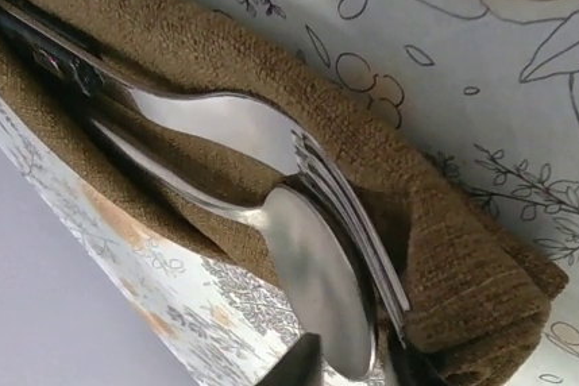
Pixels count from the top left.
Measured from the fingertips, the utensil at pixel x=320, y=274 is two centimetres away.
